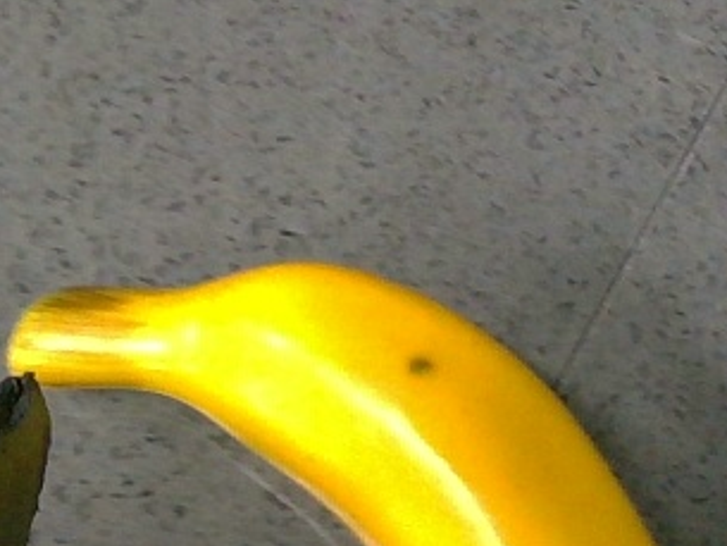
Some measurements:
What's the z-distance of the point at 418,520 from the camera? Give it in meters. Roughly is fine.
0.14 meters

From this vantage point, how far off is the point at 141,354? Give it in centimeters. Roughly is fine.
16 centimeters

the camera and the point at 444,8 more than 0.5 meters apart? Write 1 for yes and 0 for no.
0

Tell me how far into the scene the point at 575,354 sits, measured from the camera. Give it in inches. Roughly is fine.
7 inches

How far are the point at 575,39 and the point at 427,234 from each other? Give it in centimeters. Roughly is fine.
6 centimeters

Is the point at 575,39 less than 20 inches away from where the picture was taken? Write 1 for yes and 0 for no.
1

